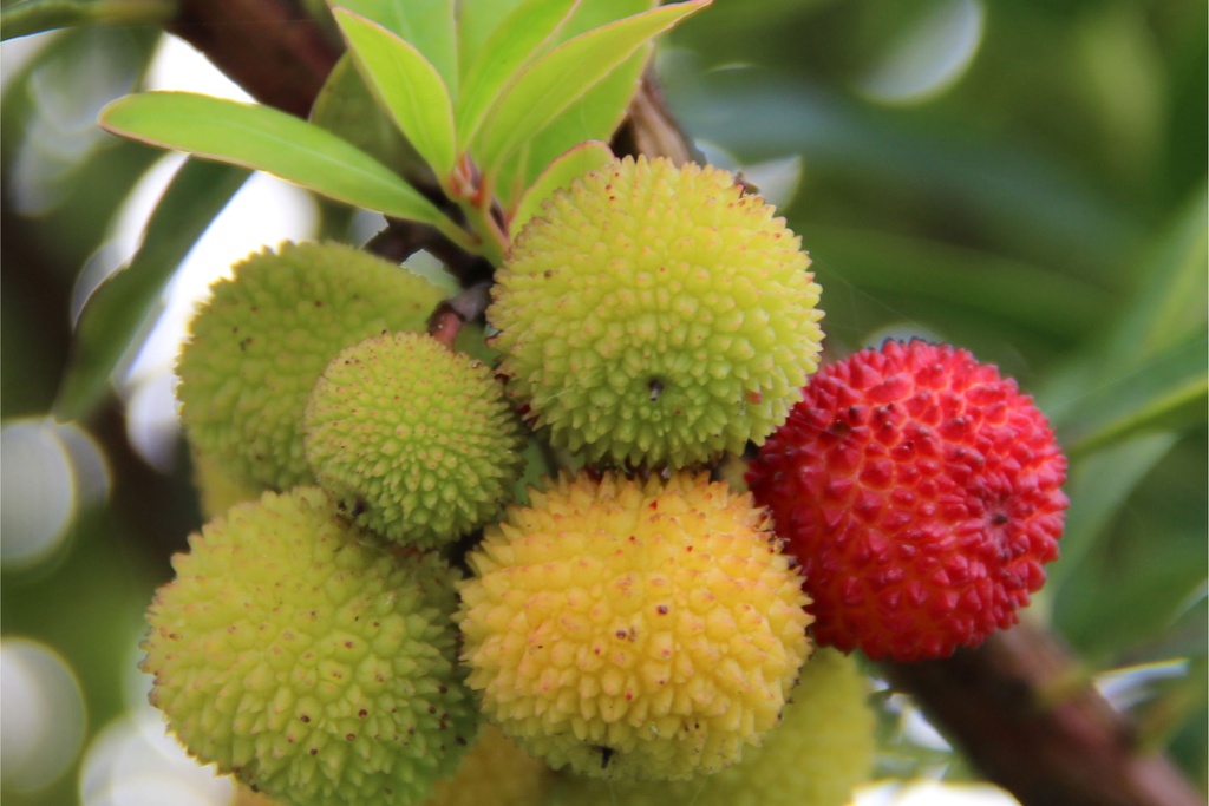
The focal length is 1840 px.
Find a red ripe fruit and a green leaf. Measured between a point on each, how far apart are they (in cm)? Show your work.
Red ripe fruit: pixel (914, 498), depth: about 11.7 cm
Green leaf: pixel (270, 150), depth: about 11.2 cm
Gap across the image: about 4.5 cm
Depth gap = 11.7 - 11.2 = 0.5 cm
Distance = sqrt(gap across the image^2 + depth gap^2) = sqrt(4.5^2 + 0.5^2) = 4.5 cm
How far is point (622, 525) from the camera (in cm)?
10.9
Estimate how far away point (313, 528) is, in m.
0.113
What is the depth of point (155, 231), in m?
0.137
